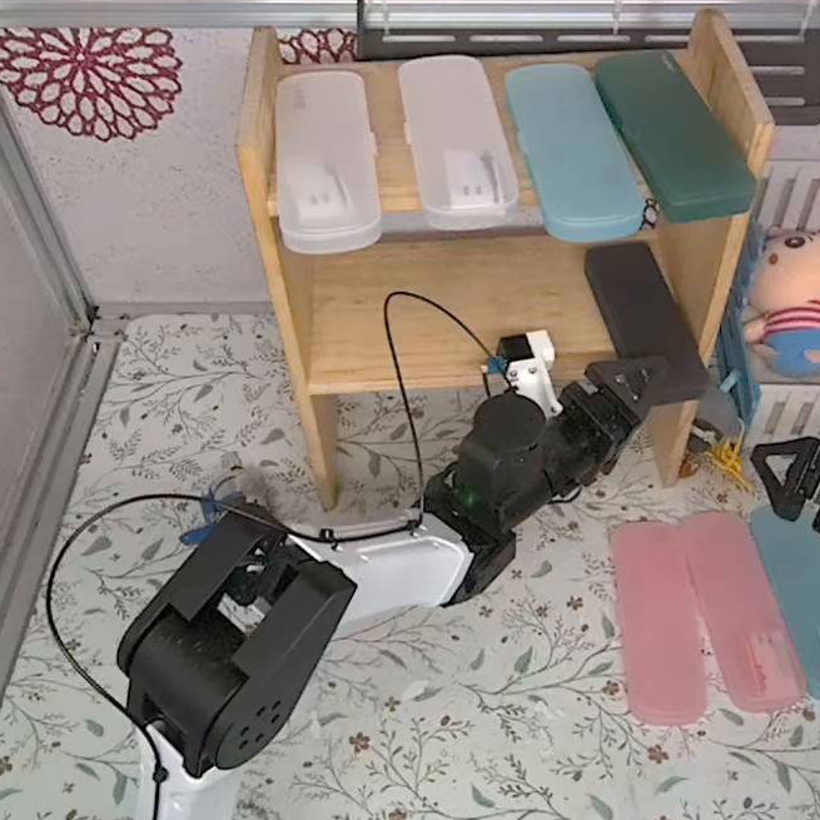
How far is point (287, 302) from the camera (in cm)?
79.3
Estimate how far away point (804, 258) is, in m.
1.08
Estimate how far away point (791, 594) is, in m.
0.96
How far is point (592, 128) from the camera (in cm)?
75.2
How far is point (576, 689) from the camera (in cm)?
90.9
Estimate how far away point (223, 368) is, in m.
1.18
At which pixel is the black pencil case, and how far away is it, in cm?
(659, 357), 83.7 cm
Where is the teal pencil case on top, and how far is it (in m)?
(587, 190), 0.703 m
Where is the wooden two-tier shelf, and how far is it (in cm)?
(717, 60), 77.3 cm
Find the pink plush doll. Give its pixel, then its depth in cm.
(803, 313), 105.4 cm
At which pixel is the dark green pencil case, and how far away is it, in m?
(691, 169), 0.713 m
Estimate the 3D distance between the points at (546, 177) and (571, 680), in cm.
49.3
